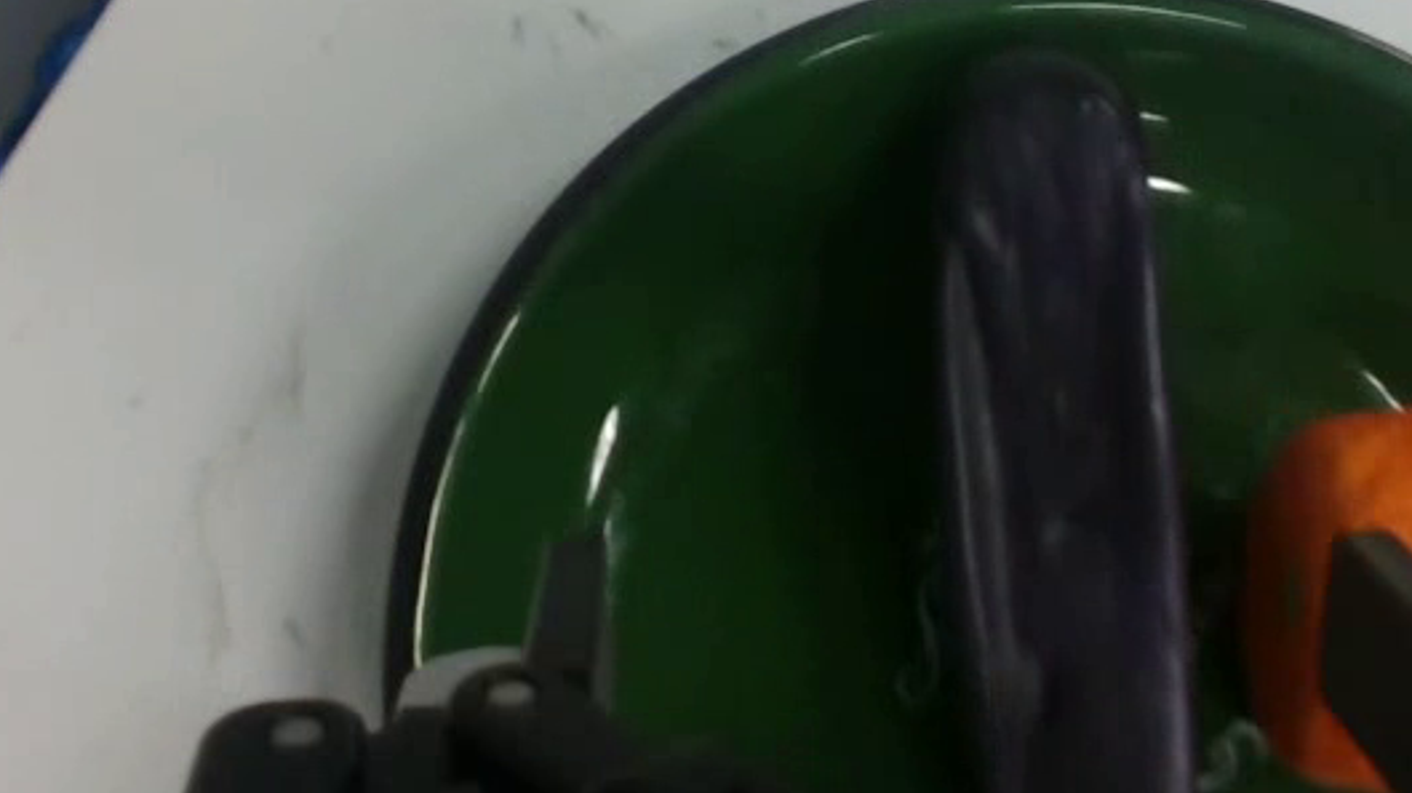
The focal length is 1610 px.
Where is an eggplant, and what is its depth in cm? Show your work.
Position in the image: (1061, 524)
Edges: (943, 448), (1170, 431)
Span in pixels = √((1170 - 943)² + (448 - 431)²) = 228 px
Actual span ≈ 3.4 cm
Depth = focal length × actual span / span in pixels = 1610 × 3.4 / 228 = 24.0 cm
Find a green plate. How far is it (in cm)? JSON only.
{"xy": [695, 377], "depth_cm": 28.2}
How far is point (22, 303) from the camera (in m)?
0.289
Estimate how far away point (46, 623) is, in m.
0.272
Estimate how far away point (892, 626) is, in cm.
27.2
